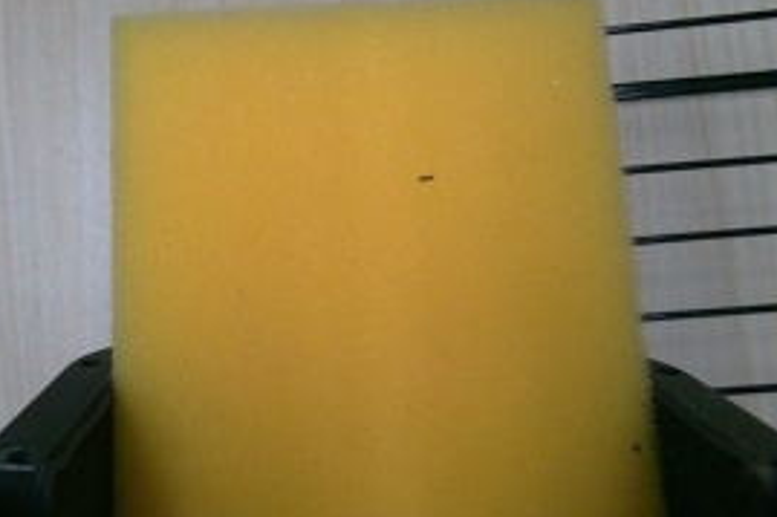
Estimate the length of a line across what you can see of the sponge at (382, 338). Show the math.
Real size ≈ 6.4 cm
Edge pixels: (117, 343), (637, 335)
Size in the image = √((637 − 117)² + (343 − 335)²) = 520 px
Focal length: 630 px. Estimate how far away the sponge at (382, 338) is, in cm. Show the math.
Distance = focal length × real size / size in the image = 630 × 6.4 / 520 = 7.8 cm
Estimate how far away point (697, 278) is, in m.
0.174
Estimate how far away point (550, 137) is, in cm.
7.7
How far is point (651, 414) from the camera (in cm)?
7.5
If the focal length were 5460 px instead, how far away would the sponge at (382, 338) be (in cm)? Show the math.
Distance = focal length × real size / size in the image = 5460 × 6.4 / 520 = 67.2 cm
